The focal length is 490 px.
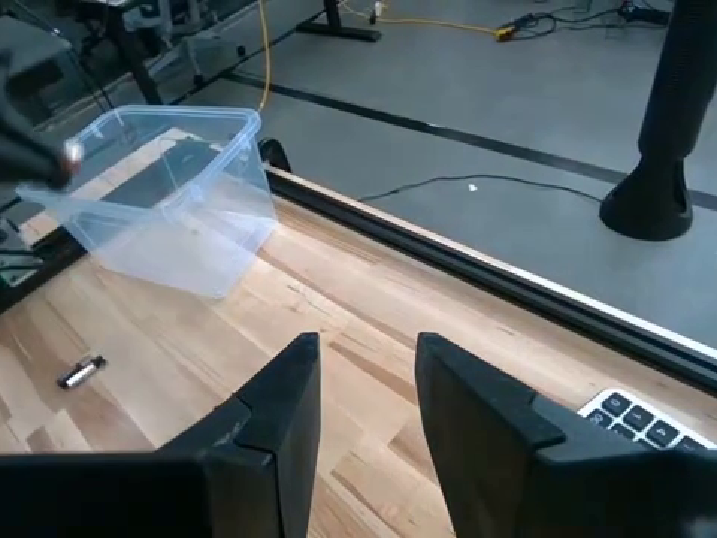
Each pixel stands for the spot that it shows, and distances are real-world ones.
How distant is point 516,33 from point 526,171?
1.325m

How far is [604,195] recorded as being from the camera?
181.0 centimetres

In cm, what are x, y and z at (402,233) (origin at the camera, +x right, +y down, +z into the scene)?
(4.9, -4.0, 55.5)

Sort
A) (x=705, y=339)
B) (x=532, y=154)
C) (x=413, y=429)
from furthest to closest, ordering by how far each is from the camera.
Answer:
(x=532, y=154) → (x=705, y=339) → (x=413, y=429)

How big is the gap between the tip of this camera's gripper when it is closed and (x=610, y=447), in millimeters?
56

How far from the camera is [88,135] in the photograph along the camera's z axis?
1.944ft

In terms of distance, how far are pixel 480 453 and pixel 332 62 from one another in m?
3.328

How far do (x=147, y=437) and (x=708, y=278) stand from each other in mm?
1616

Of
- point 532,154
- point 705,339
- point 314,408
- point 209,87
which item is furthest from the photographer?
point 209,87

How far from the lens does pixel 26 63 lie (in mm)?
914

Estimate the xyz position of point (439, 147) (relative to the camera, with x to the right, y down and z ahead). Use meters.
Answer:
(0.364, -0.550, 2.225)

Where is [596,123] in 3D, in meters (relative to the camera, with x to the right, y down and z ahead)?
(1.008, -0.619, 2.124)

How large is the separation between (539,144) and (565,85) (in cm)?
50.2

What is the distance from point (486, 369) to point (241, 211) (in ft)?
1.599

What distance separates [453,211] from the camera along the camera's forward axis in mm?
1897

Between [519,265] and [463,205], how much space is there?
376mm

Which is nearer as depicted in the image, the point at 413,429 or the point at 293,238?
the point at 413,429

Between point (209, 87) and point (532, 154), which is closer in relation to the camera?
point (532, 154)

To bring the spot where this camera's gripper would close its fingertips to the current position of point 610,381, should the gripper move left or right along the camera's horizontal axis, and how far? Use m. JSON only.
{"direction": "right", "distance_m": 0.201}

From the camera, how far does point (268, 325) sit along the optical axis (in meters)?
0.514

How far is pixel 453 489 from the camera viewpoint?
85 millimetres

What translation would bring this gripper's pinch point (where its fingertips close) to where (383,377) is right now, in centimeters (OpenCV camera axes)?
(1.8, 8.0, 33.8)

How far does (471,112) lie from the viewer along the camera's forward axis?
2378 mm

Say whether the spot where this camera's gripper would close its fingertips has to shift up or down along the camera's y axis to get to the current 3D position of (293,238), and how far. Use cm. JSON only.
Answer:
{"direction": "up", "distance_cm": 5.7}

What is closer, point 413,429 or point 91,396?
point 413,429

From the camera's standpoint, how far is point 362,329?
0.488 m

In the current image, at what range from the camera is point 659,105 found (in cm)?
137.8
